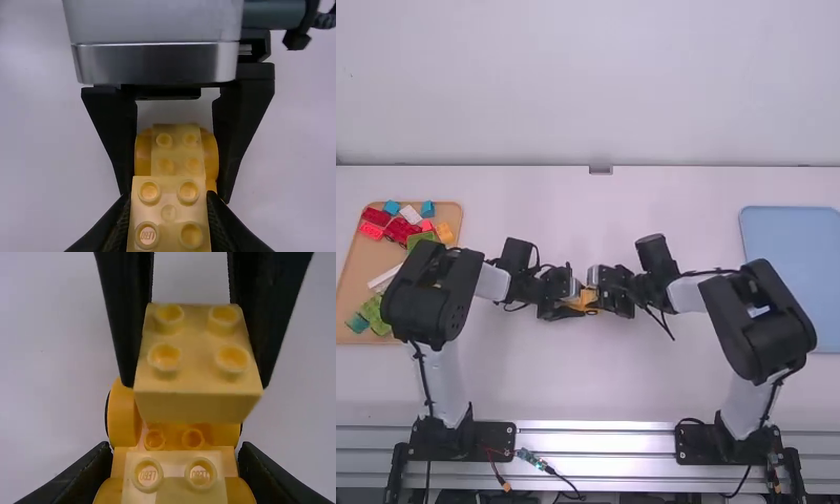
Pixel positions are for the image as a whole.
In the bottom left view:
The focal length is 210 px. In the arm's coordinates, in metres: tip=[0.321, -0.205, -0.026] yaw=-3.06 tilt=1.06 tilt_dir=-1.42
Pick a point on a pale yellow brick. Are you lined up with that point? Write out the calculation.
Pale yellow brick: at (176, 485)
Going straight down, the gripper lands at: (173, 454)
Error right in the image ≈ 0.004 m
Error up in the image ≈ -0.015 m
Image right, in the arm's axes = (cos(yaw), sin(yaw)) = (cos(-3.06), sin(-3.06)) = (-0.997, -0.082)
Image up, in the arm's axes = (-sin(yaw), cos(yaw)) = (0.082, -0.997)
Move = error right · image right + error up · image up = 0.004 · (-0.997, -0.082) + (-0.015) · (0.082, -0.997) = (-0.005, 0.015) m
Target = tip + move = (0.321, -0.205) + (-0.005, 0.015) = (0.316, -0.190) m
Length of the move = √((-0.005)² + 0.015²) = 0.016 m
Lined up (within 0.02 m)? 0.016 < 0.02, so yes
